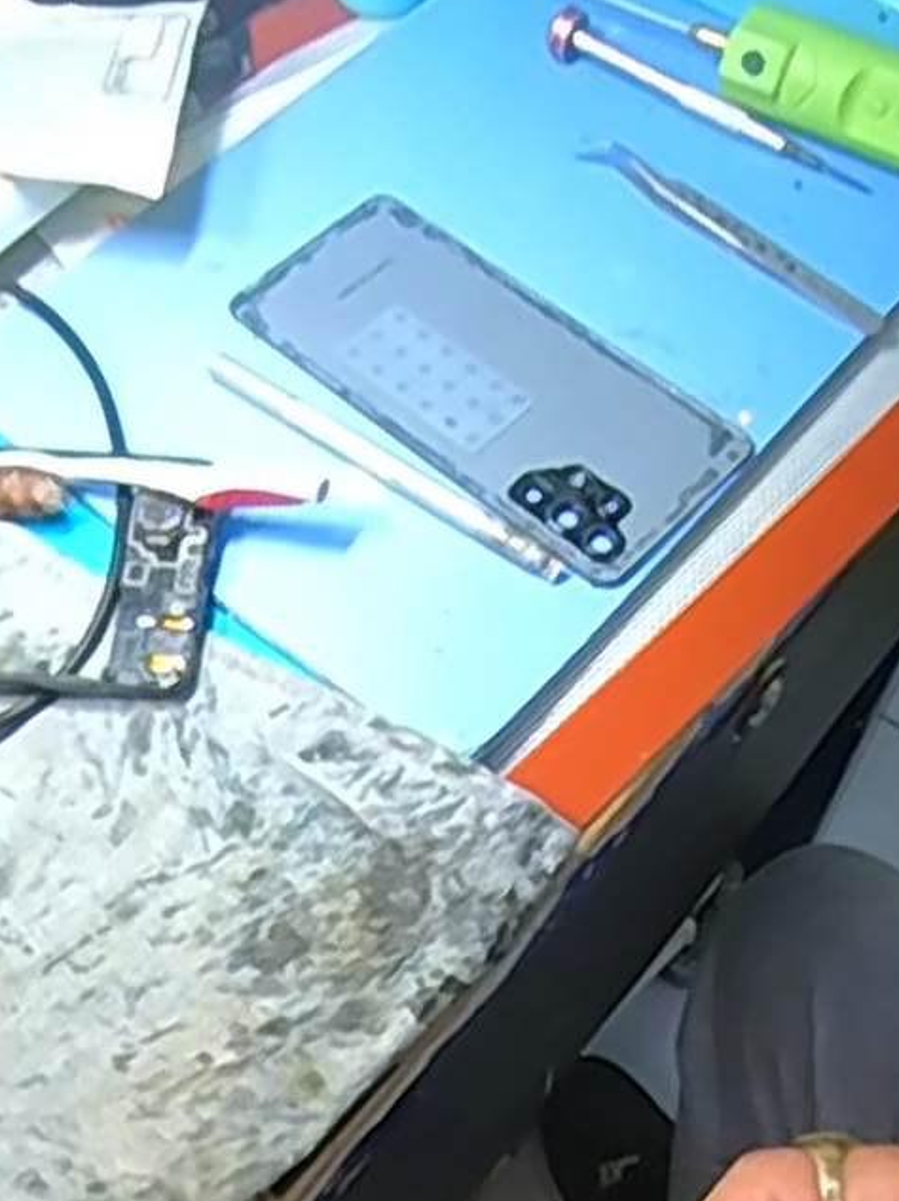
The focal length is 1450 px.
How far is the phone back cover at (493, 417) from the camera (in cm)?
43.7
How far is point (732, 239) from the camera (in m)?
0.458
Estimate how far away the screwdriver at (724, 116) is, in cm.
48.7
